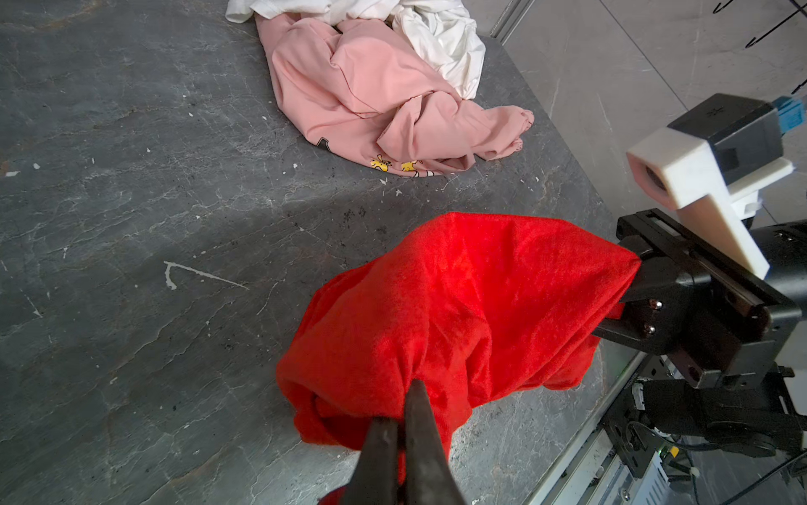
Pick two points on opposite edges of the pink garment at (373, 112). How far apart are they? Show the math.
True span ≈ 16.6 cm
Endpoints: (353, 160), (405, 42)
Span in pixels = √((405 − 353)² + (160 − 42)²) = 129 px
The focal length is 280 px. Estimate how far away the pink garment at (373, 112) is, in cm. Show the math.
Distance from the camera = focal length × true span / span in pixels = 280 × 16.6 / 129 = 36.0 cm
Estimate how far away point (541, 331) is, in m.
0.169
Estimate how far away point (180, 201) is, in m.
0.267
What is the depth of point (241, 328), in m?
0.247
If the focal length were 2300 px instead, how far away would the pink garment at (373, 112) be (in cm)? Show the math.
Distance from the camera = focal length × true span / span in pixels = 2300 × 16.6 / 129 = 296.0 cm
